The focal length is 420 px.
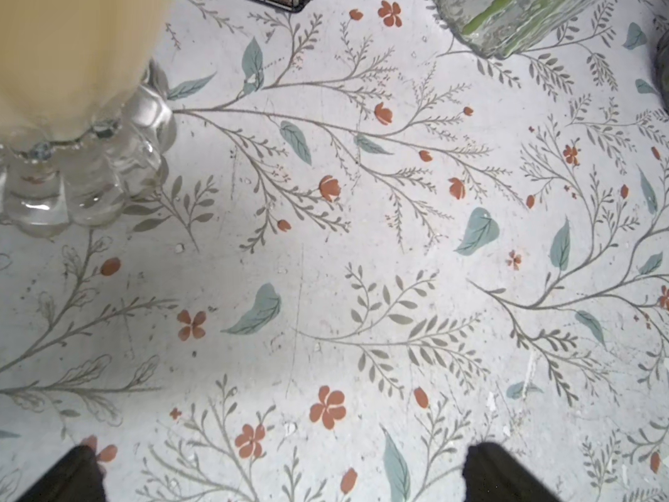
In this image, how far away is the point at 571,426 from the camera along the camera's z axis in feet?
0.804

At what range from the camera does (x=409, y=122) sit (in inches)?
9.14

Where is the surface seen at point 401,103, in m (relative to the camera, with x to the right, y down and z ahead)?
(0.035, -0.075, 0.232)

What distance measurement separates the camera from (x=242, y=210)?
0.184 meters

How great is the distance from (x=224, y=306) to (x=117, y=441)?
6.0cm

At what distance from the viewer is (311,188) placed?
200 mm

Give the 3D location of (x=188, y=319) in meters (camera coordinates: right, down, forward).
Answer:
(-0.060, 0.026, 0.167)

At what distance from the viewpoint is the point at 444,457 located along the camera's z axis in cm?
20.9

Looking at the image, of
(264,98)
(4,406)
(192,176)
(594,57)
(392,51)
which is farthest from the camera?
(594,57)

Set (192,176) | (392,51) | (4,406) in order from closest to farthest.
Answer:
(4,406) → (192,176) → (392,51)

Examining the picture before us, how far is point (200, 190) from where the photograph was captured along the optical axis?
176mm

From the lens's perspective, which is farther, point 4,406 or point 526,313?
point 526,313

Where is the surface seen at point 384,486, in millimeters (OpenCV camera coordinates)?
(20, 95, 193)

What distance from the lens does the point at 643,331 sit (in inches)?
11.14

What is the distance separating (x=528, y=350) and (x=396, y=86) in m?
0.149

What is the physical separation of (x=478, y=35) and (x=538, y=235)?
4.46 inches

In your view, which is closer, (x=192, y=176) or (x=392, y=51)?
(x=192, y=176)

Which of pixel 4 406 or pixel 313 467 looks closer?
pixel 4 406

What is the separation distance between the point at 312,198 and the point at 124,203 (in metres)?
0.084

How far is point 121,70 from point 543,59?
0.922 feet

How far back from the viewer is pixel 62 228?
0.493 feet

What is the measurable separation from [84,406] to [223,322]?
0.190 ft

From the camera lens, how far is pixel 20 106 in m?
0.081
